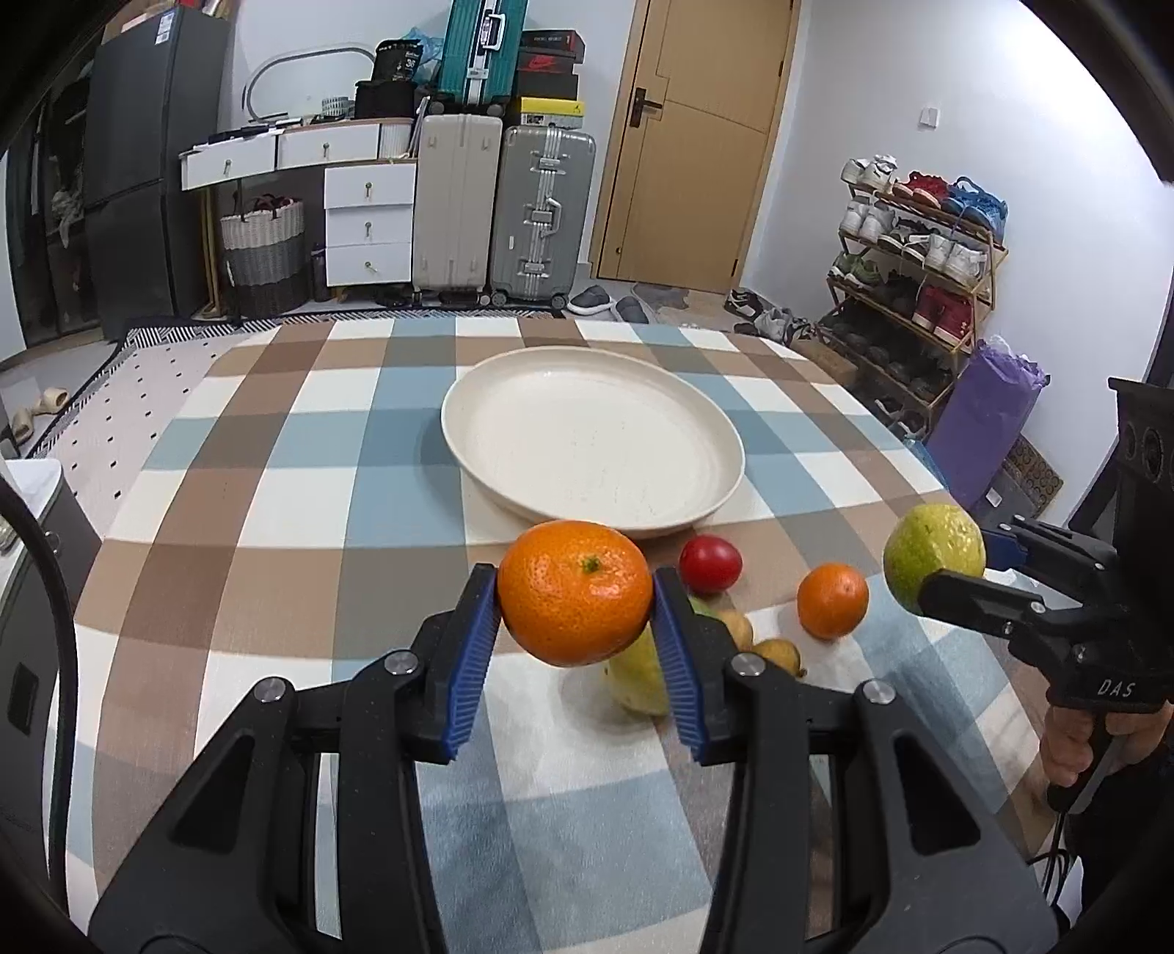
- If the red fruit @ (711, 561) and the orange @ (572, 581) were towed in a line straight toward the camera, would the orange @ (572, 581) be in front?
(A) yes
(B) no
- A
- To grab the yellow-green fruit @ (935, 538) from the side while staying clear of the red fruit @ (711, 561), approach from its left or right side, camera's view?
(A) right
(B) left
- A
- Moving straight from the camera at a steady speed, which of the red fruit @ (711, 561) or the orange @ (572, 581) would be reached later?
(A) the red fruit
(B) the orange
- A
- In standard pixel coordinates, does the red fruit @ (711, 561) have a smaller x-coordinate than the yellow-green fruit @ (935, 538)?
(A) yes
(B) no
- A
